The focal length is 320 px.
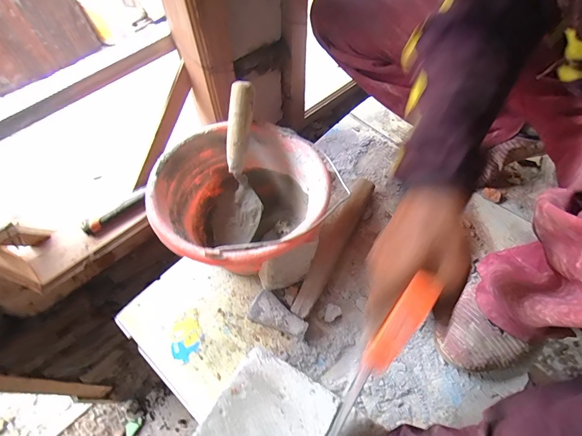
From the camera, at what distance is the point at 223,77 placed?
0.528 meters

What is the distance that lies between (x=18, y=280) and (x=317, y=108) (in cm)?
69.2

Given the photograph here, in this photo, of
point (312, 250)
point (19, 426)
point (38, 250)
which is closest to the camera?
point (312, 250)

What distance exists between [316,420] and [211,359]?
7.21 inches

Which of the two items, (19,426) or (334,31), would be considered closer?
(334,31)

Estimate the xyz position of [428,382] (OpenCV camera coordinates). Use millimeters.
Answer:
(196, 236, 453)

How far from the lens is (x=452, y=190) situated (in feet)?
0.779

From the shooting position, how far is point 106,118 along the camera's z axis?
1.899 feet

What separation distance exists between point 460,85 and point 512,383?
43.1cm

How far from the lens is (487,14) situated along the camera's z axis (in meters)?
0.260

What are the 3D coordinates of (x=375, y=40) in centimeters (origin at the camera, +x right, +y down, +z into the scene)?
(13.1, -27.5, 49.0)

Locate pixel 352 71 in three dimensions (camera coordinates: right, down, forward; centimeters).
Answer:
(10.3, -24.6, 53.2)

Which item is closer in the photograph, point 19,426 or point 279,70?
point 279,70

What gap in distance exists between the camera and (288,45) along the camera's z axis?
60.1 centimetres

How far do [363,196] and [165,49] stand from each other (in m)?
0.429

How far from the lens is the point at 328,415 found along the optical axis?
36.6 cm

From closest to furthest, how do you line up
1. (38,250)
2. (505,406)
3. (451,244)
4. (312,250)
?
(451,244)
(505,406)
(312,250)
(38,250)

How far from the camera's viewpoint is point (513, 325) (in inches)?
17.09

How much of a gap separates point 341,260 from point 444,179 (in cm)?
32.1

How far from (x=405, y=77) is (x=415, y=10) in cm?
9.2

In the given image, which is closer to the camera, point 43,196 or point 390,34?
point 390,34

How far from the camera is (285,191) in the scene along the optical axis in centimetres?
56.4

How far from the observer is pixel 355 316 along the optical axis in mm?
496
